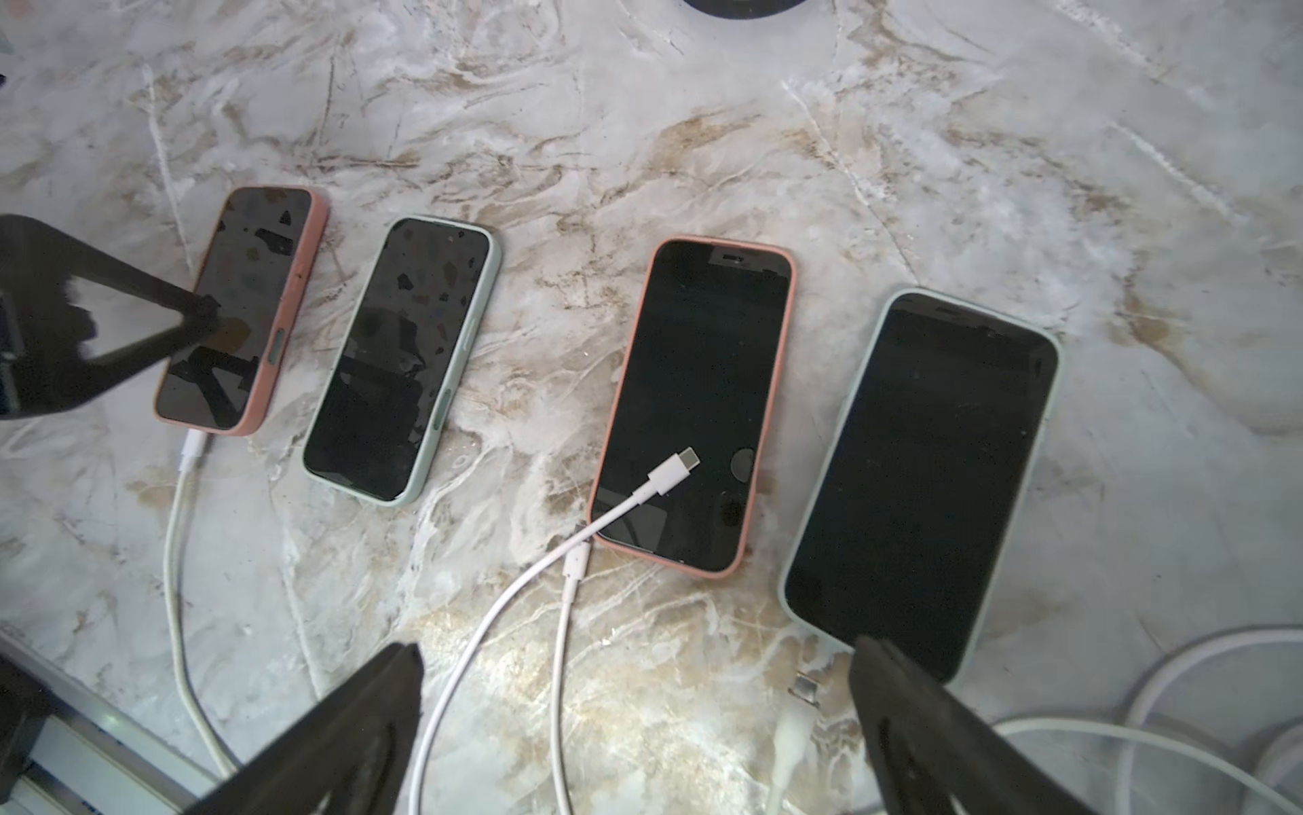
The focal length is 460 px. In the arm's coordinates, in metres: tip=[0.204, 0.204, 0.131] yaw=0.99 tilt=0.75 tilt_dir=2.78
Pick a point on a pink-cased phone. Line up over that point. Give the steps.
Pink-cased phone: pixel (716, 242)
Where the gripper would land: (696, 597)
Offset right in the picture ≈ 0.015 m
Offset up in the picture ≈ 0.159 m
Picture right, in the arm's axes = (cos(yaw), sin(yaw)) = (cos(0.99), sin(0.99)) = (0.549, 0.836)
Picture up, in the arm's axes = (-sin(yaw), cos(yaw)) = (-0.836, 0.549)
Move = offset right × picture right + offset up × picture up = 0.015 × (0.549, 0.836) + 0.159 × (-0.836, 0.549) = (-0.125, 0.100) m
Target = tip + move = (0.204, 0.204) + (-0.125, 0.100) = (0.079, 0.304) m
Length of the move = √((-0.125)² + 0.100²) = 0.160 m
Lined up to begin with (within 0.02 m)? 0.160 ≥ 0.02, so no
